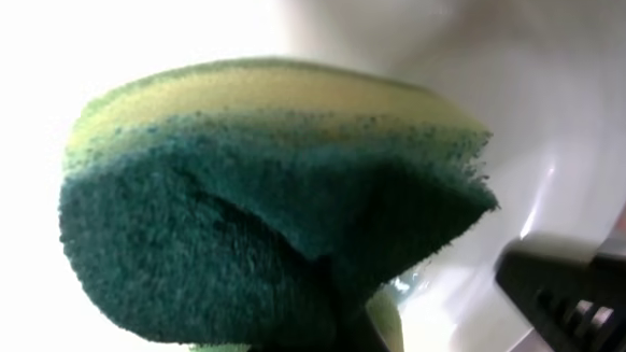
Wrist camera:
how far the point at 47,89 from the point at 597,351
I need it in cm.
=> 17cm
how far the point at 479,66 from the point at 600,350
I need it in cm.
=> 10cm
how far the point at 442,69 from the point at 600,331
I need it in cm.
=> 10cm
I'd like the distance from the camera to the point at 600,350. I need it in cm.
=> 11cm
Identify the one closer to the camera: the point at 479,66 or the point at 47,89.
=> The point at 47,89
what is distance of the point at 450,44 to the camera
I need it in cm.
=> 9cm
